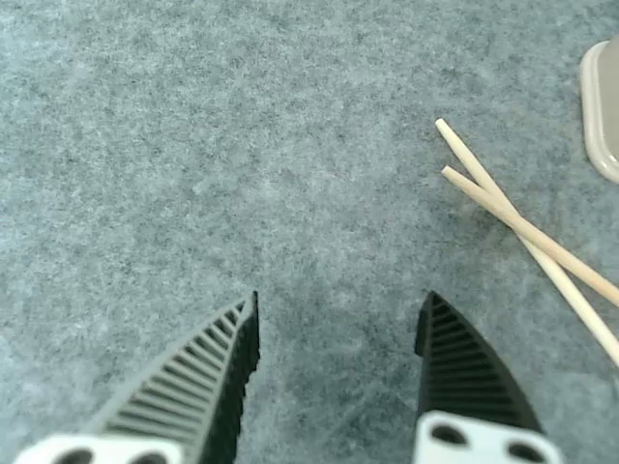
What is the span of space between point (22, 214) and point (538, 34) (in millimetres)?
208

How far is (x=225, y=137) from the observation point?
16.4cm

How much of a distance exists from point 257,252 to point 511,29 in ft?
0.438

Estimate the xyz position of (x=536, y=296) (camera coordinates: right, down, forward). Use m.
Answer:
(0.080, 0.022, 0.154)

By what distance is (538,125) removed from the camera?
166 mm

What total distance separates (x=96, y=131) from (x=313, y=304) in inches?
4.07

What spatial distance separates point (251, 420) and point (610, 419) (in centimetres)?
12.1

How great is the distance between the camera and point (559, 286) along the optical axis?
0.153 m

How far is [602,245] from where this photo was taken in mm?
158

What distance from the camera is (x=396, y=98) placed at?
0.551ft

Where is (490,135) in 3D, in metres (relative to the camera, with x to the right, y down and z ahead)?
(0.069, -0.037, 0.165)

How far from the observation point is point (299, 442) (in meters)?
0.144

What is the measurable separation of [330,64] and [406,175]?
53mm

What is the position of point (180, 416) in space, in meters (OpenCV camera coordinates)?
(-0.024, 0.034, 0.082)

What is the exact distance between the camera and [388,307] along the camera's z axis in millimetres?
153

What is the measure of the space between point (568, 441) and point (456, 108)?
12.3 centimetres

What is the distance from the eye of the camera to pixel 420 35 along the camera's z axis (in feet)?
0.569

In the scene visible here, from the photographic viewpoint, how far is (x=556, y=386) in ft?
0.487
